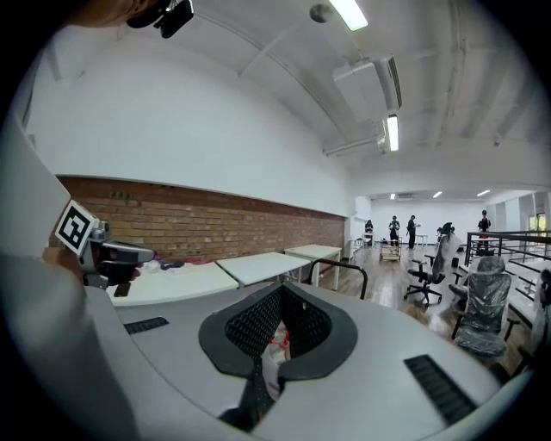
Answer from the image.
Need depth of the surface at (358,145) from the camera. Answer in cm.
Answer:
Around 223.5 centimeters
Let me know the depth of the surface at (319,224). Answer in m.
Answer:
Around 2.728 meters
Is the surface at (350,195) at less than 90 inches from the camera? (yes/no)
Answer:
No
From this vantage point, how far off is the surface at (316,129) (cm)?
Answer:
Around 236.9 centimeters
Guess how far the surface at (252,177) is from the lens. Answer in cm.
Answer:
Around 139.1 centimeters
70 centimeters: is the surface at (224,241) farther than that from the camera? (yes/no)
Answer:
Yes
